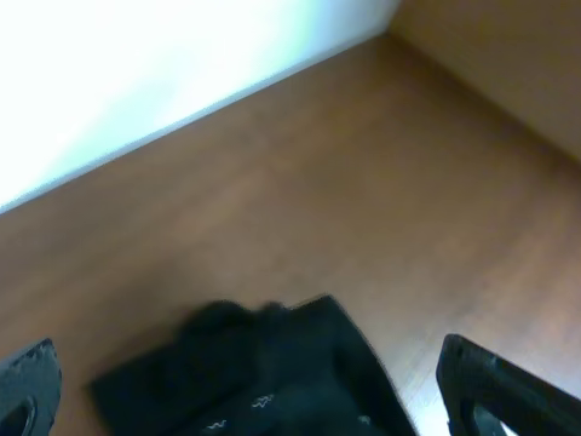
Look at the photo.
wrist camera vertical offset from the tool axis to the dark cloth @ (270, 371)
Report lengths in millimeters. down by 181
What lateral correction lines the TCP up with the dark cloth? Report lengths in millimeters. right by 16
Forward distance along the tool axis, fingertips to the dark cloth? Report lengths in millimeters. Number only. 163
